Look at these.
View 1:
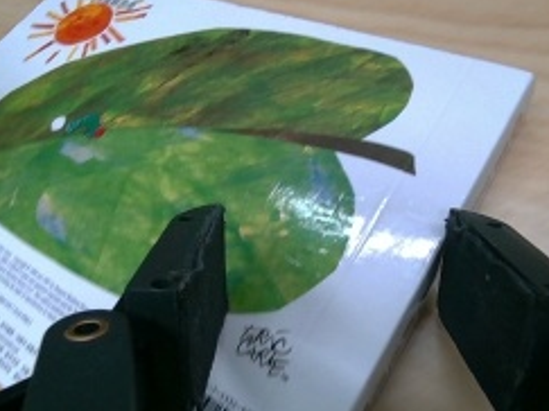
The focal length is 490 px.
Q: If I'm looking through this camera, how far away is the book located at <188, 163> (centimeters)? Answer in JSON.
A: {"value_cm": 12.5}
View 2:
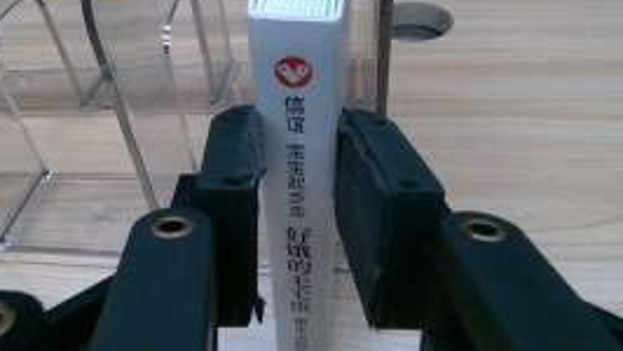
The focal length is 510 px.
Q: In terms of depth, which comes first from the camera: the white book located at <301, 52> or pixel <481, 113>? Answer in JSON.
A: {"value": "white book located at <301, 52>"}
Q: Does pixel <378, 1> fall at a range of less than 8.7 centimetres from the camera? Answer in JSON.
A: {"value": false}
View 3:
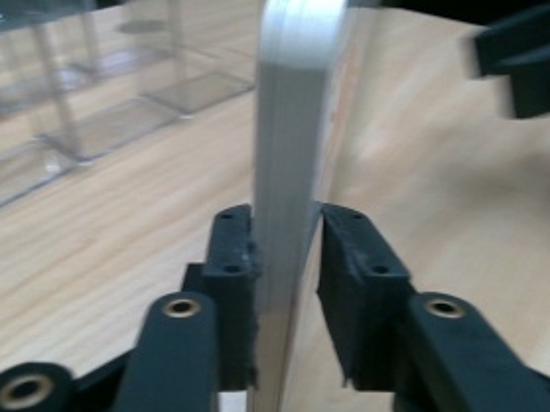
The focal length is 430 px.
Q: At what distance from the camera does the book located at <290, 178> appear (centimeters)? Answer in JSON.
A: {"value_cm": 7.3}
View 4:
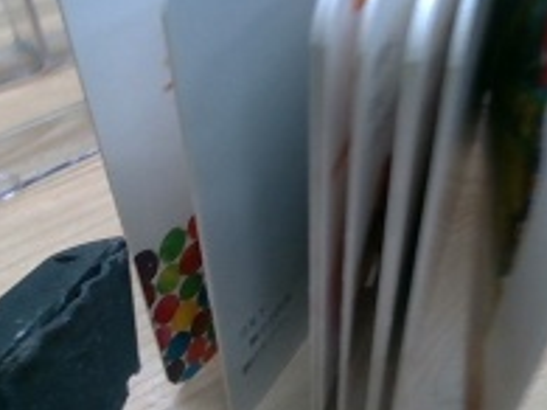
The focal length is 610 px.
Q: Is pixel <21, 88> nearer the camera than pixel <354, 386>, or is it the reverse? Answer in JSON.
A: {"value": "pixel <354, 386>"}
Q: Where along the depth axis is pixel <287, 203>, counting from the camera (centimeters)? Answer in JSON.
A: {"value_cm": 16.1}
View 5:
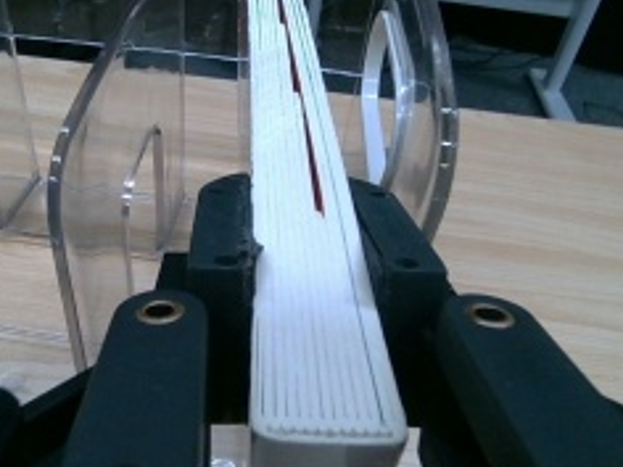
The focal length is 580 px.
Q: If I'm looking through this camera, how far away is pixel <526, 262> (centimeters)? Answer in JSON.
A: {"value_cm": 30.0}
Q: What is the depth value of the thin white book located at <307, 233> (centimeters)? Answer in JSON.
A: {"value_cm": 9.1}
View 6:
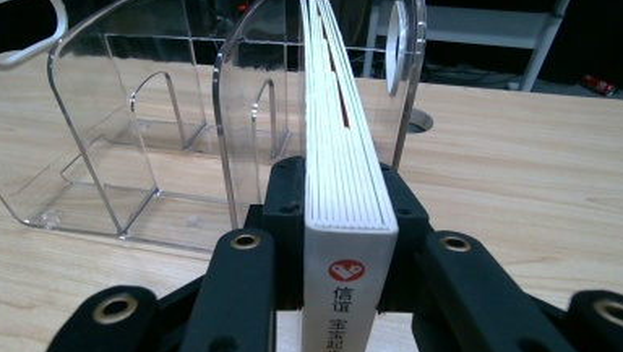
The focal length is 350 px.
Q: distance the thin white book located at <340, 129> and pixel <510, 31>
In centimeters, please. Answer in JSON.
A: {"value_cm": 180.4}
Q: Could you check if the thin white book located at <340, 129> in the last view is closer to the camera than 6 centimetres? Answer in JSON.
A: {"value": false}
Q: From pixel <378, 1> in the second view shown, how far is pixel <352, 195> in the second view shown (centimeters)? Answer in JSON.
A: {"value_cm": 4.5}
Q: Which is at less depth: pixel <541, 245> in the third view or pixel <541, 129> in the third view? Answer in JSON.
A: {"value": "pixel <541, 245> in the third view"}
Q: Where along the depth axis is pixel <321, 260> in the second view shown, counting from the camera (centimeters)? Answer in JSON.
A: {"value_cm": 13.1}
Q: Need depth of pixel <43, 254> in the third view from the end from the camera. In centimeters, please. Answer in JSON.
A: {"value_cm": 23.6}
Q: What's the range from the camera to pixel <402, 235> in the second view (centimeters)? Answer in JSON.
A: {"value_cm": 7.9}
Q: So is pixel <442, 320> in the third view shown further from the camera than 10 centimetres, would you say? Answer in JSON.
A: {"value": false}
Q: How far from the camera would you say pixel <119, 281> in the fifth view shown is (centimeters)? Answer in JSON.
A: {"value_cm": 17.8}
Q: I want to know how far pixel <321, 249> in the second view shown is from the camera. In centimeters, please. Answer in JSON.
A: {"value_cm": 12.7}
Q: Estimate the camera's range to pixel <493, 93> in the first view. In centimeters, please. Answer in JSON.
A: {"value_cm": 11.0}
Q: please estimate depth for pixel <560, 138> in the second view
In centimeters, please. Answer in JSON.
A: {"value_cm": 24.9}
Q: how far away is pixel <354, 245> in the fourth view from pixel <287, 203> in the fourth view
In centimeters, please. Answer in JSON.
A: {"value_cm": 4.7}
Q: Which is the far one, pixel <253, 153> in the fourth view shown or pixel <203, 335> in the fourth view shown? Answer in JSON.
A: {"value": "pixel <203, 335> in the fourth view shown"}
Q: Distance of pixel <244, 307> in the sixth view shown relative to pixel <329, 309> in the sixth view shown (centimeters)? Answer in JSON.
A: {"value_cm": 3.2}
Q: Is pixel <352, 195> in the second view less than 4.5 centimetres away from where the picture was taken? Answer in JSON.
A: {"value": false}
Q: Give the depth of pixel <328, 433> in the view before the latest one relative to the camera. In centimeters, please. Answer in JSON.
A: {"value_cm": 6.5}
